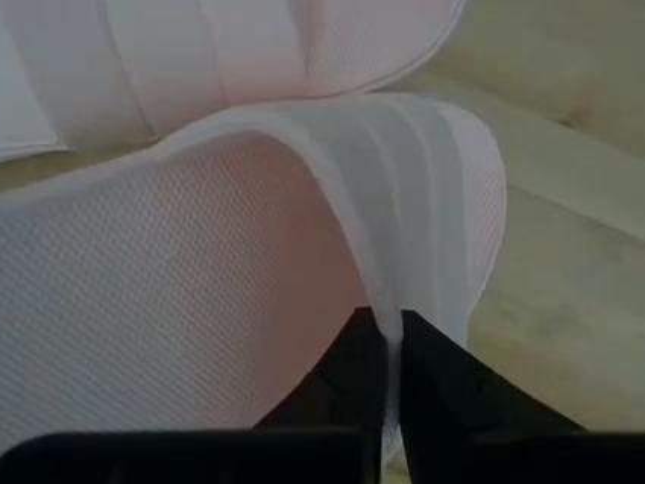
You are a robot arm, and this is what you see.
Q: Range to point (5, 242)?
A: Approx. 10.3 cm.
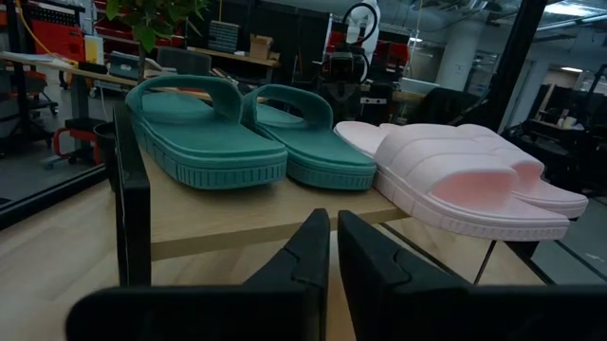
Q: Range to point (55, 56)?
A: Approx. 231.1 cm.
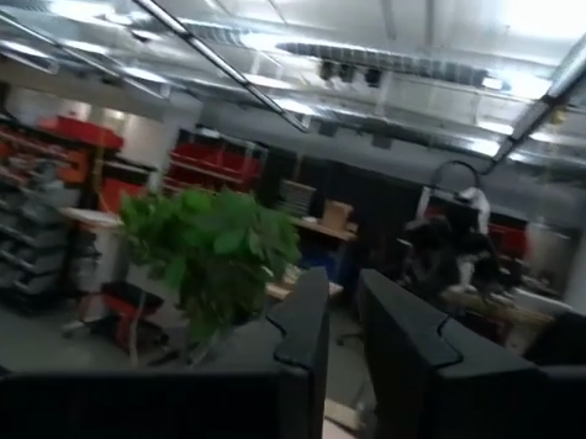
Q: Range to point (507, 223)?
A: Approx. 440.2 cm.
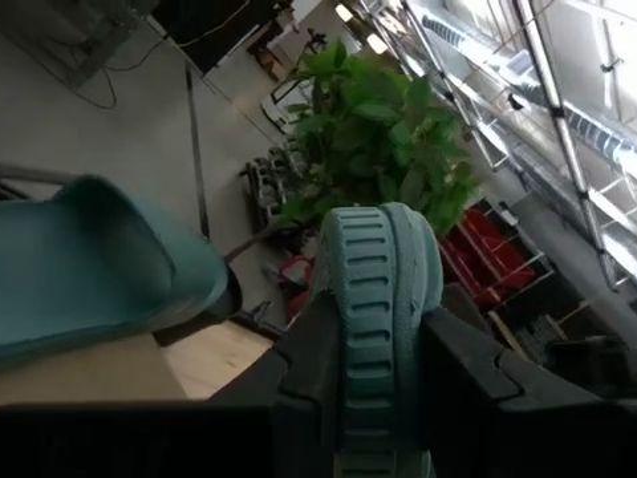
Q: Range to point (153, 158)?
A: Approx. 278.1 cm.
